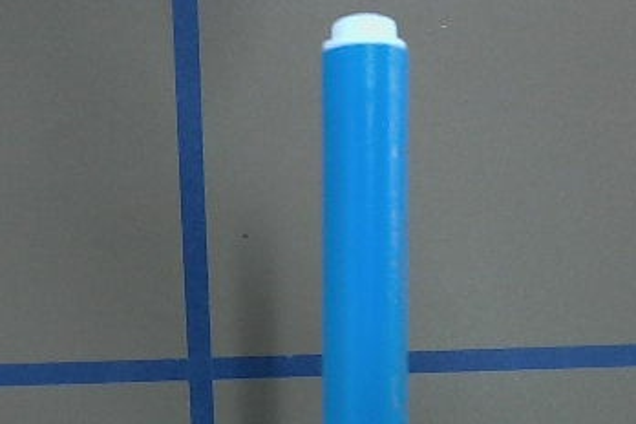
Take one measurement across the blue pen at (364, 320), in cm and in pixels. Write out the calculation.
Actual size ≈ 1.3 cm
Opposite edges: (324, 320), (406, 320)
Size in pixels = 406 - 324 = 82 px
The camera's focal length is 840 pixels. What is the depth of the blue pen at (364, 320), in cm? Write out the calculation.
Distance from the camera = focal length * actual size / size in pixels = 840 * 1.3 / 82 = 13.3 cm
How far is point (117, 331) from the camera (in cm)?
35.4
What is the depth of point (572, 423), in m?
0.36
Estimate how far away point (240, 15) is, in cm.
33.2
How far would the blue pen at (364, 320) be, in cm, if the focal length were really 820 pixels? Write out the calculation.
Distance from the camera = focal length * actual size / size in pixels = 820 * 1.3 / 82 = 13.0 cm
